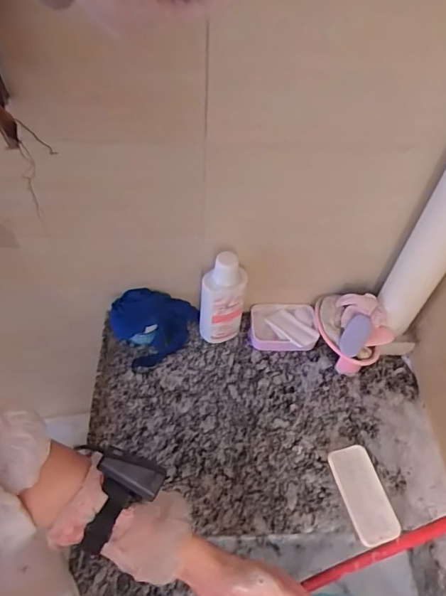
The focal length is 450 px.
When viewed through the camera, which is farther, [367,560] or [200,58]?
[367,560]

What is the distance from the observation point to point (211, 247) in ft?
2.464

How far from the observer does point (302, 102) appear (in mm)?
562

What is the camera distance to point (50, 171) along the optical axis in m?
0.622

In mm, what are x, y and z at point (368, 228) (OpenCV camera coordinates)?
(238, -113, 730)

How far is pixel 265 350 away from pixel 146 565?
1.542 ft

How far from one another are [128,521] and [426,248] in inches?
22.17

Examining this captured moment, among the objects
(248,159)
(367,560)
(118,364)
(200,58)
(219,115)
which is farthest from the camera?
(118,364)

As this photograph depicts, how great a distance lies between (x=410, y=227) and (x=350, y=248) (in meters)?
0.099

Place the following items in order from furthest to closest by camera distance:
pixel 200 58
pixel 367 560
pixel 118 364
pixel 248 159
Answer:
pixel 118 364 → pixel 367 560 → pixel 248 159 → pixel 200 58

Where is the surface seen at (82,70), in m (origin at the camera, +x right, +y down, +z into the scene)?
(-0.155, -0.249, 0.491)

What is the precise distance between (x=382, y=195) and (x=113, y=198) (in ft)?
1.329

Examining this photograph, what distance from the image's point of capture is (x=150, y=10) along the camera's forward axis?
0.812 feet

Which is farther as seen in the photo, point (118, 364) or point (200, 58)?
point (118, 364)

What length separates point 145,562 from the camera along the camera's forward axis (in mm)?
466

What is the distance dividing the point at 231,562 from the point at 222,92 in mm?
529

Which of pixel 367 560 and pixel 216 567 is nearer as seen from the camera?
pixel 216 567

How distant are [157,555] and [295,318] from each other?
529mm

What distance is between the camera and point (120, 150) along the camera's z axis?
0.591 meters

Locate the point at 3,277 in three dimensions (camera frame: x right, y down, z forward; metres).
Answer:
(-0.395, -0.037, 0.806)

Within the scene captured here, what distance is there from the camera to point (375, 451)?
0.769 metres

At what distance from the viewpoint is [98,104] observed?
1.739ft

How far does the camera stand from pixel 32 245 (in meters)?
0.729
